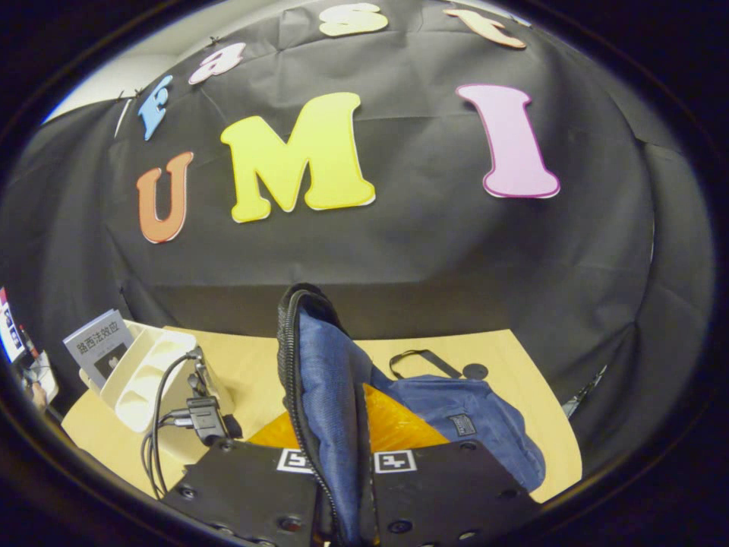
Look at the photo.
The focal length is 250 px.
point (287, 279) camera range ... 22in.
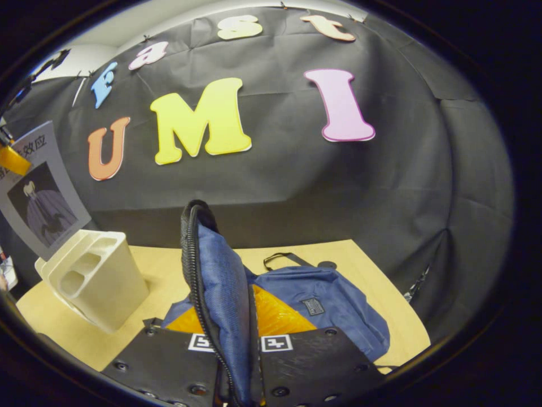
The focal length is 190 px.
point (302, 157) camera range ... 20in.
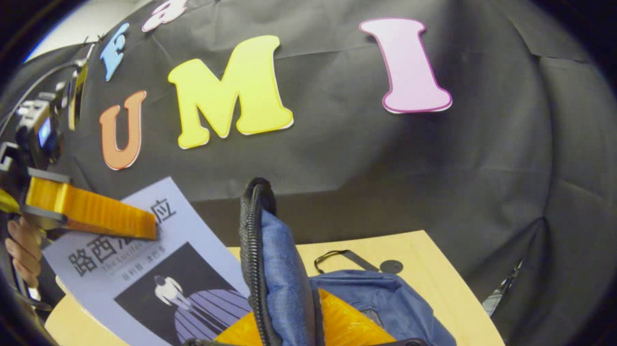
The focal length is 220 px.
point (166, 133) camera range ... 22in.
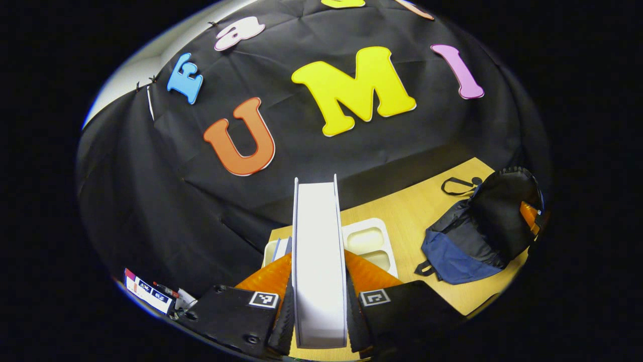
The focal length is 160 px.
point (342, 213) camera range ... 27in.
